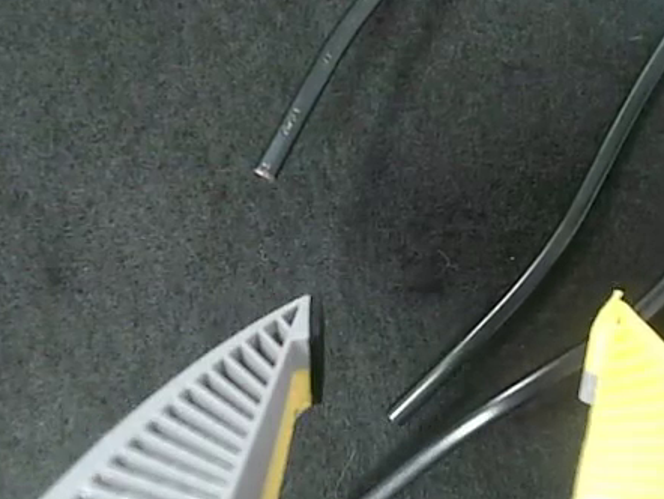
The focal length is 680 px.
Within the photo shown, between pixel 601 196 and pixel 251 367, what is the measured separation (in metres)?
0.107

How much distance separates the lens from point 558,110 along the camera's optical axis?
0.567ft

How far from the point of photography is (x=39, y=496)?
180 millimetres

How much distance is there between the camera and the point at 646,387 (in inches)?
4.05

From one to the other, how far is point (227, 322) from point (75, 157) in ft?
0.192

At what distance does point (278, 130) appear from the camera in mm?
170

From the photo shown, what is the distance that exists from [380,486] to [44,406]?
8.8 centimetres

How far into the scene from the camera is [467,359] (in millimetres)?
174

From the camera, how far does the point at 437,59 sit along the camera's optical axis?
17.5cm

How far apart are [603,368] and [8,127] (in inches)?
6.10

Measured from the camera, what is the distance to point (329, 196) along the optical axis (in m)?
0.176

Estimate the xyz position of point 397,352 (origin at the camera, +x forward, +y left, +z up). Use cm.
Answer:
(17.5, -1.7, -2.6)

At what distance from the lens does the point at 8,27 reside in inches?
7.12

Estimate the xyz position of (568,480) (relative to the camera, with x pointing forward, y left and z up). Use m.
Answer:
(0.172, -0.059, -0.057)

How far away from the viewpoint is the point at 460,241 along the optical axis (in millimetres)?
174

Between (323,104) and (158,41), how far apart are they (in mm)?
47

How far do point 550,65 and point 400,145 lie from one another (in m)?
0.044

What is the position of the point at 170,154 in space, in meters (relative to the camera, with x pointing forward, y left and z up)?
(0.178, 0.042, 0.025)
